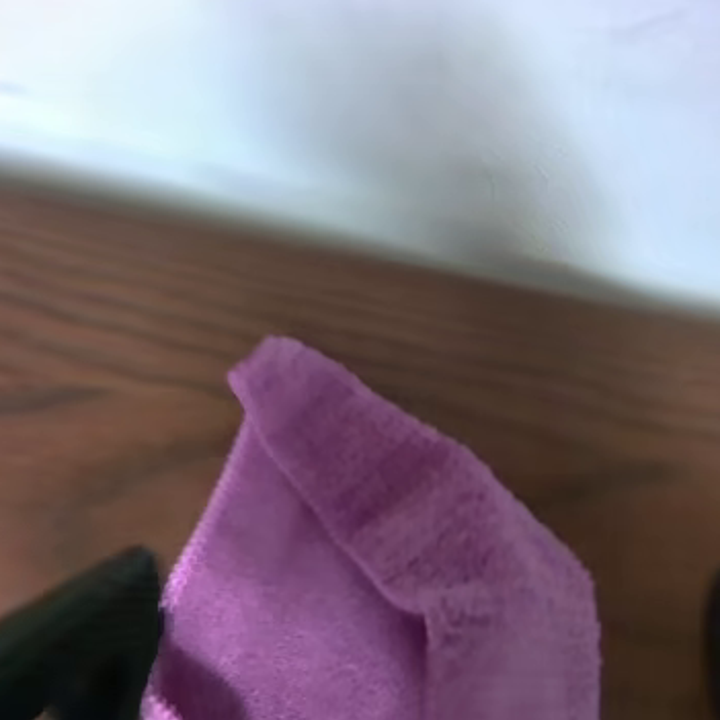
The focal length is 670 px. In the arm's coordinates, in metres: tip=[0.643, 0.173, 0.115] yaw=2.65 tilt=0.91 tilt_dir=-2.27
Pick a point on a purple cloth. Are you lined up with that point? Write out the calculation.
Purple cloth: pixel (380, 610)
Going straight down, the gripper lands at: (335, 647)
Gap right in the picture: about 0.013 m
Gap up in the picture: about 0.010 m
Picture right, in the arm's axes = (cos(yaw), sin(yaw)) = (cos(2.65), sin(2.65)) = (-0.882, 0.472)
Picture up, in the arm's axes = (-sin(yaw), cos(yaw)) = (-0.472, -0.882)
Move = gap right * picture right + gap up * picture up = 0.013 * (-0.882, 0.472) + 0.010 * (-0.472, -0.882) = (-0.016, -0.003) m
Goal = tip + move = (0.643, 0.173) + (-0.016, -0.003) = (0.627, 0.170) m
Length of the move = sqrt((-0.016)^2 + (-0.003)^2) = 0.016 m
Lined up (within 0.02 m)? 0.016 < 0.02, so yes
